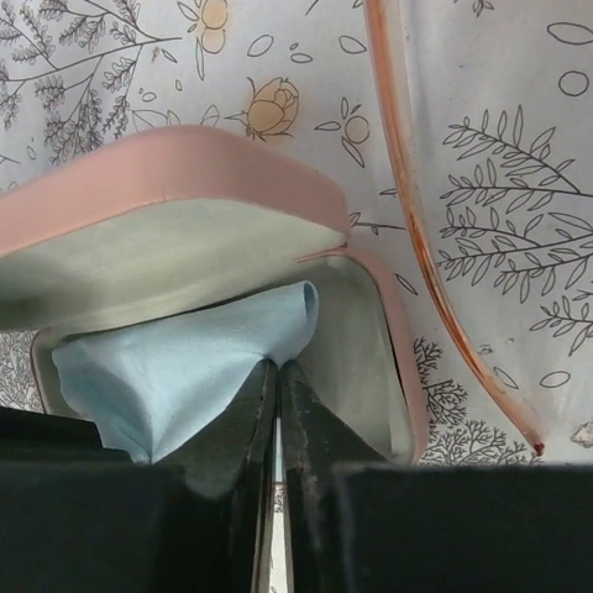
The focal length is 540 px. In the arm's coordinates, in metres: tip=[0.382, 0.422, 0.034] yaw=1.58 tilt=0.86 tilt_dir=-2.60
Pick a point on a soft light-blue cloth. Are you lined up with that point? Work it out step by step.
Soft light-blue cloth: at (173, 365)
Spot straight below the gripper: (316, 350)
Error right in the image: about -0.052 m
Error up in the image: about -0.010 m
Image right, in the arm's axes = (cos(yaw), sin(yaw)) = (cos(1.58), sin(1.58)) = (-0.009, 1.000)
Image up, in the arm's axes = (-sin(yaw), cos(yaw)) = (-1.000, -0.009)
Move = error right * image right + error up * image up = -0.052 * (-0.009, 1.000) + (-0.010) * (-1.000, -0.009) = (0.010, -0.052) m
New position = tip + move = (0.382, 0.422) + (0.010, -0.052) = (0.392, 0.370) m
Distance to move = sqrt(0.010^2 + (-0.052)^2) = 0.053 m
Lined up (within 0.02 m)? 0.053 >= 0.02, so no
